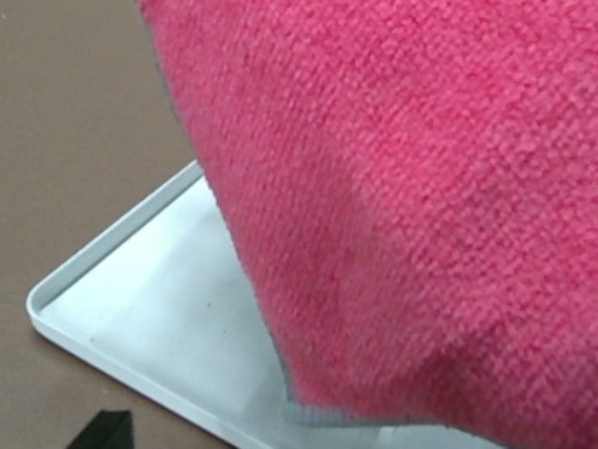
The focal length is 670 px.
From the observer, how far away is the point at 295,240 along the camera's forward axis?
0.136 m

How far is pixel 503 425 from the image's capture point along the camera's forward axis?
0.362 ft

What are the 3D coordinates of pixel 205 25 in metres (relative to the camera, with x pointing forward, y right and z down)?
(0.139, -0.019, -0.041)

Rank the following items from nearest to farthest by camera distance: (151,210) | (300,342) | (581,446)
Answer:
(581,446) → (300,342) → (151,210)

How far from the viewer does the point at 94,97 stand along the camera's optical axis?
0.327m

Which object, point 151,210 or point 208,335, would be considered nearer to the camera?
point 208,335

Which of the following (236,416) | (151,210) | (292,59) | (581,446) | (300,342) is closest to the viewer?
(581,446)

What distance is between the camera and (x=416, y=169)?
0.113 metres

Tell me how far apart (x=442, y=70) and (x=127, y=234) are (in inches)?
6.81

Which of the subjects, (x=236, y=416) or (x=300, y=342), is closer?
(x=300, y=342)

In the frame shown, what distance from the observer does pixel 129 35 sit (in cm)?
37.5

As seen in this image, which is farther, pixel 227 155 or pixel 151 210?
pixel 151 210

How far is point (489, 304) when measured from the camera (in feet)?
0.350

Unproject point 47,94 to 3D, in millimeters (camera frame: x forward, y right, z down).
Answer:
(326, -118, -62)

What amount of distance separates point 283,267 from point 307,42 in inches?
1.82

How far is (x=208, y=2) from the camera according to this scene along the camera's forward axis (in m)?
0.137

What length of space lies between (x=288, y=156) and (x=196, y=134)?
0.086 feet

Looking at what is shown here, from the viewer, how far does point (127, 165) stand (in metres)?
0.293

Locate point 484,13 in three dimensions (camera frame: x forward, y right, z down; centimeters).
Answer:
(11.3, 3.2, -3.7)

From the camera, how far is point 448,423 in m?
0.122

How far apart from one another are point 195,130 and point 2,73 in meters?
0.232

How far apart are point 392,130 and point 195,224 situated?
0.530 ft

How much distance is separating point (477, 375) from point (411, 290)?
0.057ft
